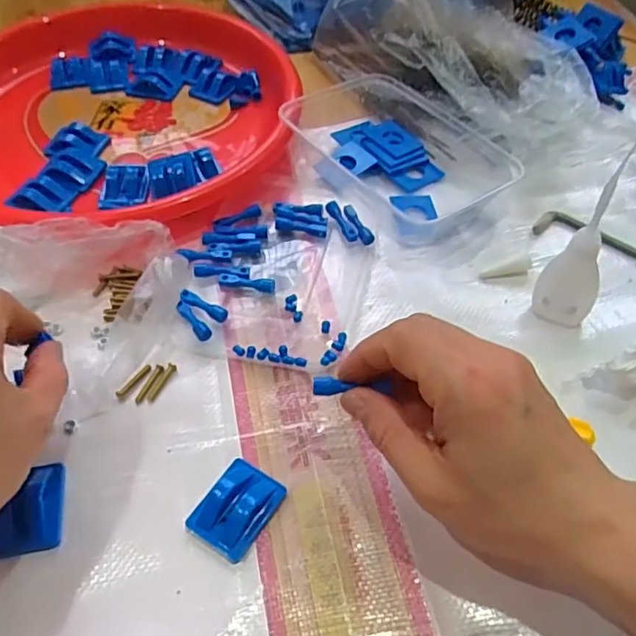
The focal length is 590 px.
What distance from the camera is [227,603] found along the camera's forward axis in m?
0.278

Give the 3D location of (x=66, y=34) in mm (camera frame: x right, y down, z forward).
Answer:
(-241, -272, 566)

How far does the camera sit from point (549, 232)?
1.411 ft

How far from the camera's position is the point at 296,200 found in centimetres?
45.7

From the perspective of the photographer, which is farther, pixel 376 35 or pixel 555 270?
pixel 376 35

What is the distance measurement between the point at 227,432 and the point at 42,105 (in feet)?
1.209

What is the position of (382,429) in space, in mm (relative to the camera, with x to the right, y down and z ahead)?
(29, 50, 263)

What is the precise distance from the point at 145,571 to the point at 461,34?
1.358 ft

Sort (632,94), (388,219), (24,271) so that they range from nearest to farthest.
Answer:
1. (24,271)
2. (388,219)
3. (632,94)

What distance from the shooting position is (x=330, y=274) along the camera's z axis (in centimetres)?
40.6

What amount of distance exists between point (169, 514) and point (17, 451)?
0.084 metres

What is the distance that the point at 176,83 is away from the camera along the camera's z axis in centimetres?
54.0

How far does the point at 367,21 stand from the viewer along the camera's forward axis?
49.3 cm

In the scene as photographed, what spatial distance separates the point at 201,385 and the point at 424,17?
1.085 ft

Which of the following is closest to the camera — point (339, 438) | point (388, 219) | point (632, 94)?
point (339, 438)

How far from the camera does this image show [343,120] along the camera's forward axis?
0.514 metres

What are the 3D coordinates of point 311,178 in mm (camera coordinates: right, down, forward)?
(-5, -110, 465)

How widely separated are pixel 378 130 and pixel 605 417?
0.939 ft

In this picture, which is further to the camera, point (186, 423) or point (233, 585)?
point (186, 423)

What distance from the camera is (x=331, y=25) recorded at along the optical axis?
54.8 cm

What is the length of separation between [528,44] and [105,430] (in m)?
0.479

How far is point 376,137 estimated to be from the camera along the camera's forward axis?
1.576ft
